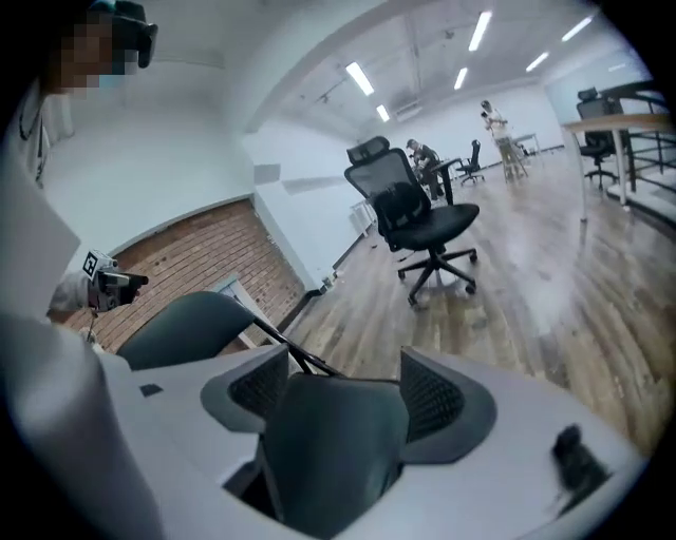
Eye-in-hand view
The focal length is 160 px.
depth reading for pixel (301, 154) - 8.1 ft
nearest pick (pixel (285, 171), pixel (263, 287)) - Pixel (263, 287)
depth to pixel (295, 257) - 6.1 ft
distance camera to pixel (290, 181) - 7.0 ft
